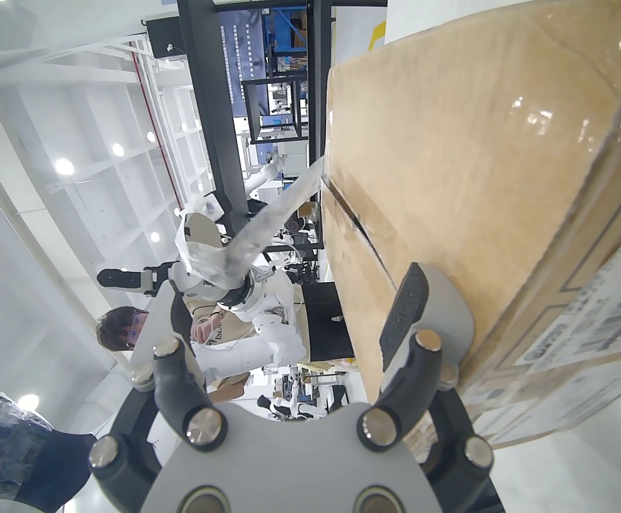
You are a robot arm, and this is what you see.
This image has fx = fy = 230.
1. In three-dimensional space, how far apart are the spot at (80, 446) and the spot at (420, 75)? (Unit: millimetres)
about 707 millimetres
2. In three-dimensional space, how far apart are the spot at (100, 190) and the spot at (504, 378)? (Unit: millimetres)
about 5412 millimetres
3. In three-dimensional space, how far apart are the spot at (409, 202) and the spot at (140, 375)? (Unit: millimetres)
about 136 millimetres
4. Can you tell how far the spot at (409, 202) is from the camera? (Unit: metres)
about 0.123 metres
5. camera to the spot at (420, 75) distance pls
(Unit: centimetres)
about 10.9 centimetres
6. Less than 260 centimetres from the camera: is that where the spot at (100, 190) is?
no
